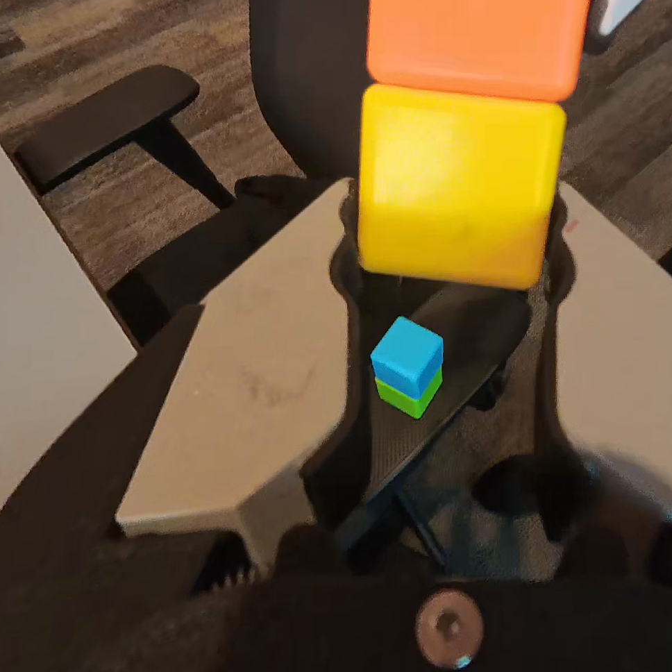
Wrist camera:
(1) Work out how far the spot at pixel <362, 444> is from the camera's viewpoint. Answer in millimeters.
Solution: 82 millimeters
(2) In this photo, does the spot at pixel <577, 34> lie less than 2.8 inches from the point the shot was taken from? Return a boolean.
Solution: False
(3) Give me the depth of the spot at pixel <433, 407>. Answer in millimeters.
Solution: 489 millimeters
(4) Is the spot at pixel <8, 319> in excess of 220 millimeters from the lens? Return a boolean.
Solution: True
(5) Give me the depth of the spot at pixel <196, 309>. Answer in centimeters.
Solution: 9.9 centimeters
